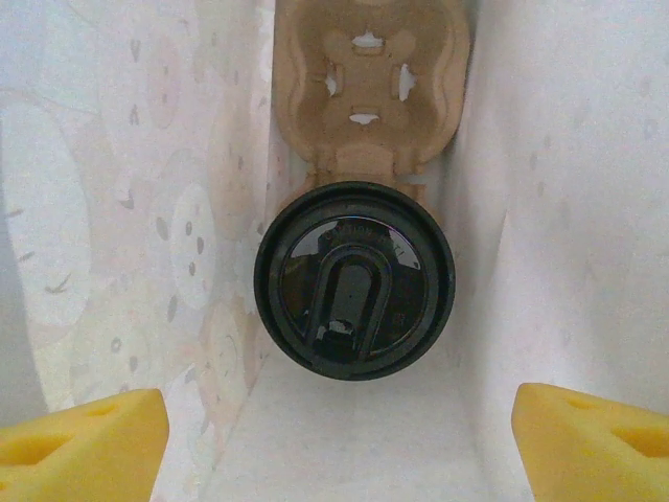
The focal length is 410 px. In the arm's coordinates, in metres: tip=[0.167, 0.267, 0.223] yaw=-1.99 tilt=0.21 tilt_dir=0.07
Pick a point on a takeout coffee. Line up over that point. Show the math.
Takeout coffee: pixel (355, 277)
Where the gripper would land: (356, 292)
Error right in the image ≈ 0.000 m
Error up in the image ≈ 0.005 m
Image right, in the arm's axes = (cos(yaw), sin(yaw)) = (cos(-1.99), sin(-1.99)) = (-0.407, -0.913)
Image up, in the arm's axes = (-sin(yaw), cos(yaw)) = (0.913, -0.407)
Move = error right × image right + error up × image up = 0.000 × (-0.407, -0.913) + 0.005 × (0.913, -0.407) = (0.005, -0.002) m
New position = tip + move = (0.167, 0.267) + (0.005, -0.002) = (0.172, 0.265) m
Distance to move = √(0.005² + (-0.002)²) = 0.005 m
Already lined up (within 0.02 m)? 0.005 < 0.02, so yes
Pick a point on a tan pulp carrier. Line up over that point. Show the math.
Tan pulp carrier: pixel (366, 85)
Where the gripper would land: (356, 292)
Error right in the image ≈ 0.000 m
Error up in the image ≈ 0.096 m
Image right, in the arm's axes = (cos(yaw), sin(yaw)) = (cos(-1.99), sin(-1.99)) = (-0.407, -0.913)
Image up, in the arm's axes = (-sin(yaw), cos(yaw)) = (0.913, -0.407)
Move = error right × image right + error up × image up = 0.000 × (-0.407, -0.913) + 0.096 × (0.913, -0.407) = (0.088, -0.039) m
New position = tip + move = (0.167, 0.267) + (0.088, -0.039) = (0.255, 0.228) m
Distance to move = √(0.088² + (-0.039)²) = 0.096 m
Already lined up (within 0.02 m)? 0.096 ≥ 0.02, so no
